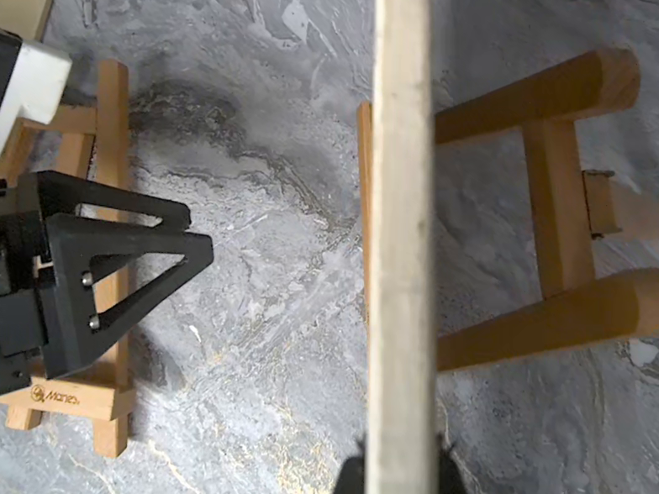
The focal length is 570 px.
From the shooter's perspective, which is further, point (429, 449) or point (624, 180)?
point (624, 180)

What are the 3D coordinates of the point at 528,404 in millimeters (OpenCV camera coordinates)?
(143, 103, 401)

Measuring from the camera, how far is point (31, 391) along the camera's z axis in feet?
1.414

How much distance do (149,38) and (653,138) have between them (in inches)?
16.32

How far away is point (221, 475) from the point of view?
1.471 feet

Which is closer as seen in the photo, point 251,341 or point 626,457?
point 626,457

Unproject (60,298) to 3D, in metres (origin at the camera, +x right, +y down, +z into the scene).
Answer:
(-0.119, 0.019, 0.283)

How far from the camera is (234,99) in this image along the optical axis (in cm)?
46.6

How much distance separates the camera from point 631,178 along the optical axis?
39.2 cm

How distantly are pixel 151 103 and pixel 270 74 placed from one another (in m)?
0.101

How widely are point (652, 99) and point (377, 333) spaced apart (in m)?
0.413

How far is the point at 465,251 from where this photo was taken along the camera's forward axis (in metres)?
0.417

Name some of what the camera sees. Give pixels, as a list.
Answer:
- easel [557, 205]

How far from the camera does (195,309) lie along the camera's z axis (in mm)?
461

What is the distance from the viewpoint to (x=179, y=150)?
47.2cm

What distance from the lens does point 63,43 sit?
504mm

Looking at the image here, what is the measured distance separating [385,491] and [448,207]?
0.363m

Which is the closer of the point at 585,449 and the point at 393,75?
the point at 393,75
